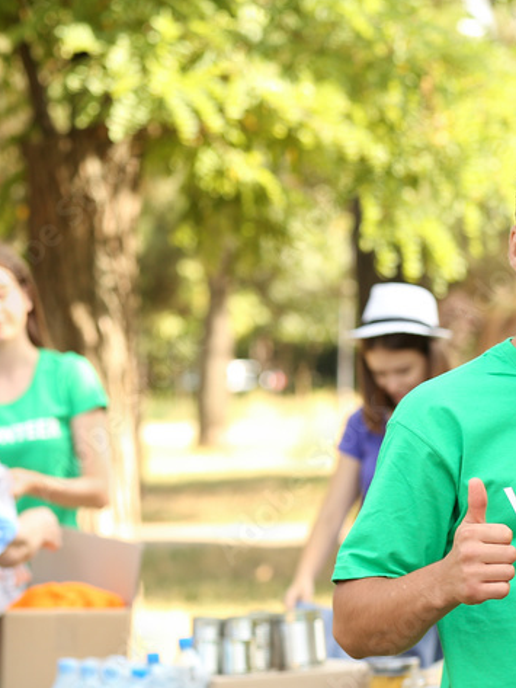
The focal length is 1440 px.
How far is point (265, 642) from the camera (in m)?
4.41
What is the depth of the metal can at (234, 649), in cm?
435.5
